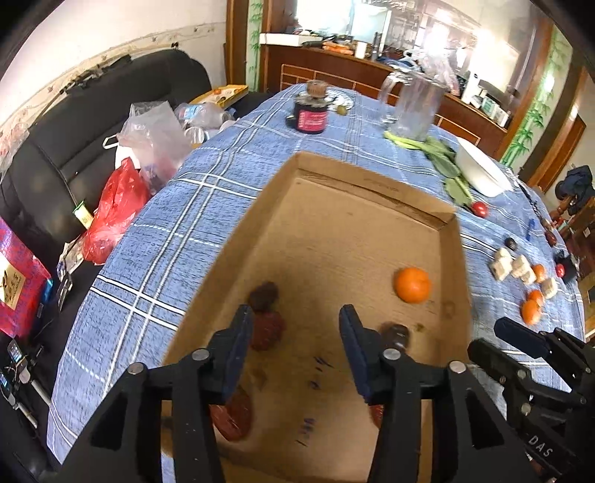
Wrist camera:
Would you say the spot at <344, 244> lies more than 0.09 metres from where the camera is? Answer yes or no. Yes.
Checking: how far is the spot at <237, 406> from my camera right now? Tell me briefly. The spot at <237, 406> sits about 0.115 metres away.
What depth would a depth sensor at the camera report for the spot at <318, 288>? Tell me briefly. Around 0.191 metres.
